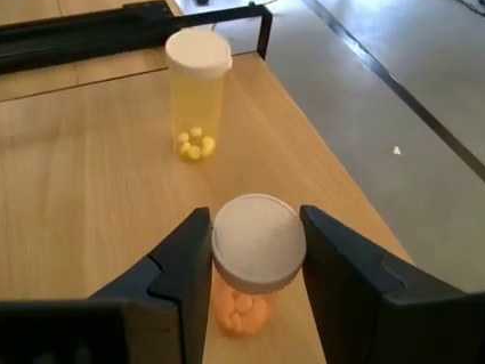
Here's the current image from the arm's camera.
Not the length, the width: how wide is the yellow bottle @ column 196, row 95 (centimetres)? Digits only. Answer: 2.3
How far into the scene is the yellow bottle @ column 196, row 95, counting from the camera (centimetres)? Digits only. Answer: 15.7
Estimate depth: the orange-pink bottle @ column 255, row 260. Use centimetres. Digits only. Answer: 9.2
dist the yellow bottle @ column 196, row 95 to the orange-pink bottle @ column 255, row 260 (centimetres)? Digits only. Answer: 8.6
